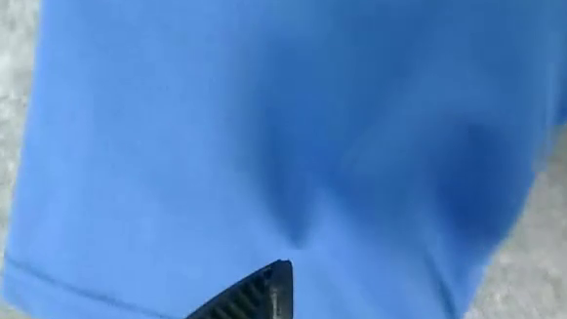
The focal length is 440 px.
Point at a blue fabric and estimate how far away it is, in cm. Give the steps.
Location: (294, 114)
Edge pixels: (26, 136), (522, 206)
Size in the image = √((522 − 26)² + (206 − 136)²) = 501 px
Physical size ≈ 16.7 cm
Distance = focal length × physical size / size in the image = 440 × 16.7 / 501 = 14.7 cm
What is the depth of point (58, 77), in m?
0.143
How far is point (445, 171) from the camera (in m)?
0.140
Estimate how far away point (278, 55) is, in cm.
13.4
